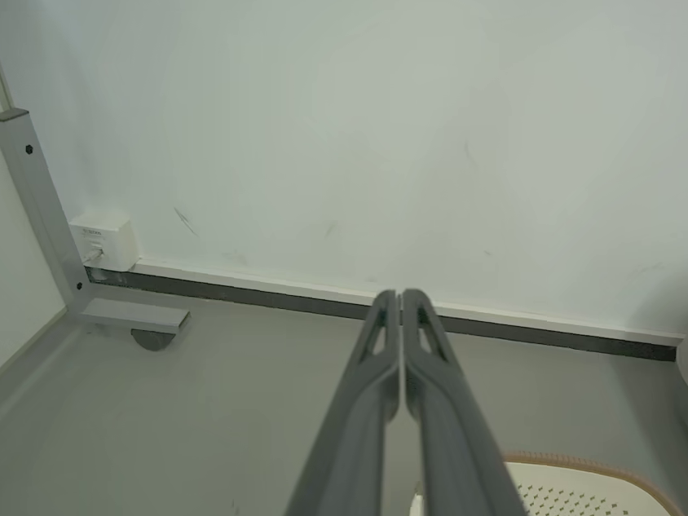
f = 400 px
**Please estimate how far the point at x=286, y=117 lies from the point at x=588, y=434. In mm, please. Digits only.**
705

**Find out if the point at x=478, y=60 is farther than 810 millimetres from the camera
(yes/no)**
no

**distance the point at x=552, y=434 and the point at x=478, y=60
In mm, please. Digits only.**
586

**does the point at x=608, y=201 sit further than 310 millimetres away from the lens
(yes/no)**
yes

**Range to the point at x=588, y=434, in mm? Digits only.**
604

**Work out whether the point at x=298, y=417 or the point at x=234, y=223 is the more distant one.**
point at x=234, y=223

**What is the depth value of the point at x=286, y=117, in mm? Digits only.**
620

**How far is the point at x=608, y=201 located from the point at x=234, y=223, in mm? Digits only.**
637

